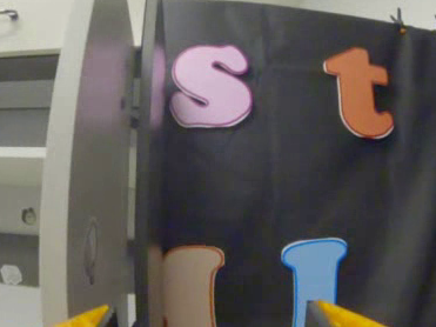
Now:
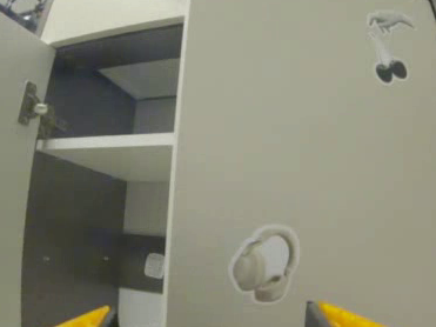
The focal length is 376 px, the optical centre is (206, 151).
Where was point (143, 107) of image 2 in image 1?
out of view
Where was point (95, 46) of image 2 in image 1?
out of view
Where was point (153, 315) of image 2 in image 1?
out of view
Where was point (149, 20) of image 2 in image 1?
out of view
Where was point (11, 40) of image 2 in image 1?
out of view
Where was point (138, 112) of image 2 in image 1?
out of view
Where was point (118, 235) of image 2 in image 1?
out of view
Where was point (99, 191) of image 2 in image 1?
out of view
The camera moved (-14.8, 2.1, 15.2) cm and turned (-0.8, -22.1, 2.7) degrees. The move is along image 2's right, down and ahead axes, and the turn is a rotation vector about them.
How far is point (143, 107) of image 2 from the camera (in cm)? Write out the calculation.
In image 1: out of view, so can't triangulate
Depth ≈ 74.3 cm
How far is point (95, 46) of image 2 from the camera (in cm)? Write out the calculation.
In image 1: out of view, so can't triangulate
Depth ≈ 47.9 cm
